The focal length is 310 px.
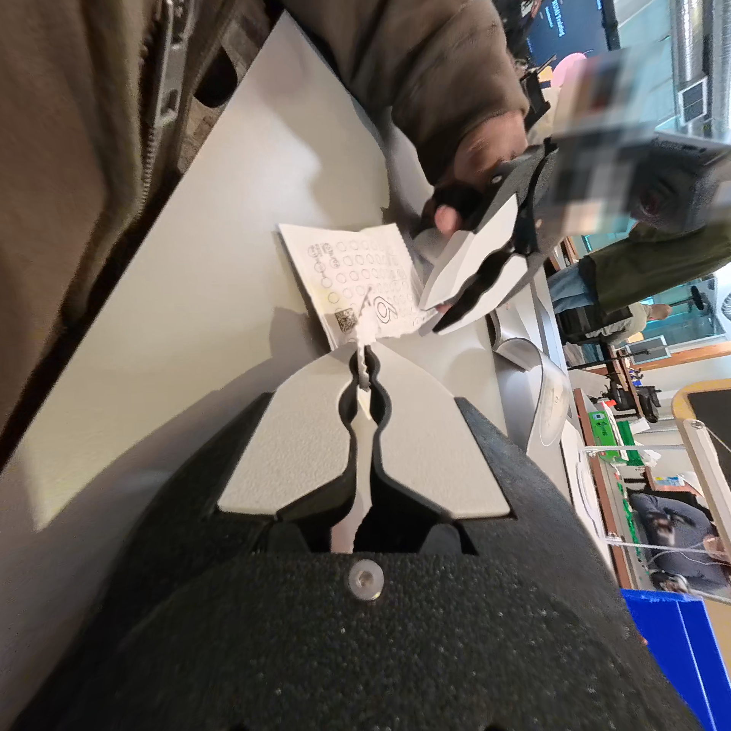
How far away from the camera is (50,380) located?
0.09 metres

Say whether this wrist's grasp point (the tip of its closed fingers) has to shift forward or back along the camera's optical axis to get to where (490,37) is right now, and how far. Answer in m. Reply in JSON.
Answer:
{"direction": "forward", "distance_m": 0.084}

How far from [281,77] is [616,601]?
0.937 ft

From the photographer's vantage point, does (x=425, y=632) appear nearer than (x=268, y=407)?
Yes

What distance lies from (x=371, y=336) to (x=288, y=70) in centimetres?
20.7

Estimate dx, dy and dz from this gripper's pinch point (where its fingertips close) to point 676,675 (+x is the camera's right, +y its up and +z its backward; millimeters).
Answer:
(365, -371, -215)

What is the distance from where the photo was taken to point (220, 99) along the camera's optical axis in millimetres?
167

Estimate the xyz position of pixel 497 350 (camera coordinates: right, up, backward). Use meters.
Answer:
(0.154, 0.017, -0.357)

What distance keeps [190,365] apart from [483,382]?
276mm

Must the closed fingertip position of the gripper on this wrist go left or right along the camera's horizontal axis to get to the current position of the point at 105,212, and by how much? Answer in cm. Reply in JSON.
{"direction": "left", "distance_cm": 7.5}

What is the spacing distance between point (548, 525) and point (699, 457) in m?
0.60

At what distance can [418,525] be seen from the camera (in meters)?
0.07

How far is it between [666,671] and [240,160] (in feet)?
2.18

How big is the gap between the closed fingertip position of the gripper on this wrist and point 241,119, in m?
0.14

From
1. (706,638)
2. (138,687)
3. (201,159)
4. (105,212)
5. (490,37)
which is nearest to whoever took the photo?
(138,687)

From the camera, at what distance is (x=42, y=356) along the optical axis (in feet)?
0.28

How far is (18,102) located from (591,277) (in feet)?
7.53

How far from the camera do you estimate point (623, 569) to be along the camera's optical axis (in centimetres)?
125.8

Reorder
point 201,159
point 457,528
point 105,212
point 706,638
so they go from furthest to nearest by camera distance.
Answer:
point 706,638
point 201,159
point 105,212
point 457,528

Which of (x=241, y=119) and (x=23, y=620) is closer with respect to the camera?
(x=23, y=620)

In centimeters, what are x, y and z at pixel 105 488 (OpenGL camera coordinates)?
(-7.4, -3.5, -8.7)

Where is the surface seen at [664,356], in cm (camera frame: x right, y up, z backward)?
(304.1, 9.1, -311.4)

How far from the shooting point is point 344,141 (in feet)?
0.78

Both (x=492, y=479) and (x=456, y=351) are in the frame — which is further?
(x=456, y=351)

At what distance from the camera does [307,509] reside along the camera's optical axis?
0.07m

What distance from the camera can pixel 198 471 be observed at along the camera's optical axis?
0.07 m

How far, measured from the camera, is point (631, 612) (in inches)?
15.80
